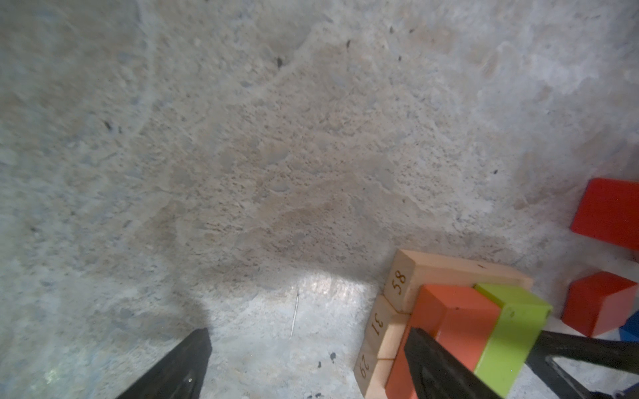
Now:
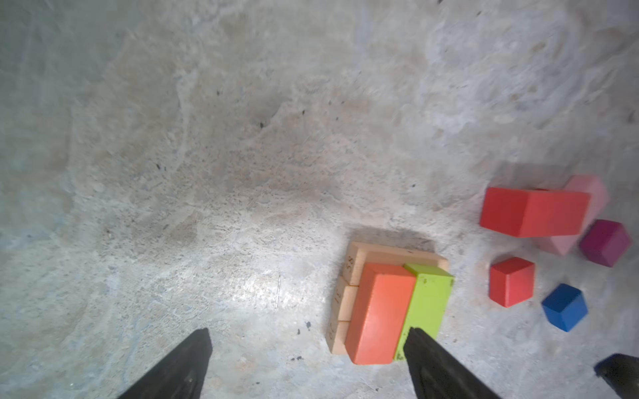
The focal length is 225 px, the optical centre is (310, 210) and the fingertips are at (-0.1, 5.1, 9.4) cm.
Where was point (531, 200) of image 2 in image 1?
out of view
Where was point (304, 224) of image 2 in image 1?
[336, 224]
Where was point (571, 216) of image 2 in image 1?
out of view
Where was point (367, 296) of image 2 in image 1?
[430, 335]
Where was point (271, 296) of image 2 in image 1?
[284, 321]
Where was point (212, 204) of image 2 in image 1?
[199, 191]
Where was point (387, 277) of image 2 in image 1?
[460, 311]
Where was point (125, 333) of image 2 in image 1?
[77, 371]
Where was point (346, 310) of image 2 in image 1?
[391, 345]
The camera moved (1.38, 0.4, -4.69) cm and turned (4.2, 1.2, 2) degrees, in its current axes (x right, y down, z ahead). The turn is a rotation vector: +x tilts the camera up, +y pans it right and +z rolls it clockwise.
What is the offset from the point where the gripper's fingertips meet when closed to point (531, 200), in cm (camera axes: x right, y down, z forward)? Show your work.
Same point in image 1: out of view, so can't triangulate
Depth ≈ 14.8 cm
Right of the camera = (x - centre x) * depth / focal length = (531 - 310) * 14.8 / 225 = 14.5 cm
Down from the camera = (y - centre y) * depth / focal length = (200 - 210) * 14.8 / 225 = -0.7 cm
From the fingertips = (right, down, depth) - fingertips = (14.5, -0.7, 14.8) - (-0.1, 5.1, 9.4) = (14.6, -5.8, 5.4) cm
Would closing now pinch that exact spot? no
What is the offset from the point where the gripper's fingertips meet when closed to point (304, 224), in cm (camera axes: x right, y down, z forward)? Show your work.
Same point in image 1: (336, 224)
Lens distortion: small
With the camera's turn undone = (336, 224) rotated by (-4.2, -1.2, -2) degrees = (332, 240)
Parallax in x = 332 - 304 = 28 px
Pixels from centre = 332 - 310 = 22 px
Depth = (focal length * move right - pixels from centre * move ahead) / parallax = (225 * 1.38 - 22 * (-4.69)) / 28 = (310.5 - (-103.18)) / 28 = 413.68 / 28 = 14.8 cm
Right of the camera = (x - centre x) * depth / focal length = (304 - 310) * 14.8 / 225 = -0.4 cm
Down from the camera = (y - centre y) * depth / focal length = (224 - 210) * 14.8 / 225 = 0.9 cm
From the fingertips = (right, down, depth) - fingertips = (-0.4, 0.9, 14.8) - (-0.1, 5.1, 9.4) = (-0.3, -4.2, 5.4) cm
Would closing now pinch that exact spot? no
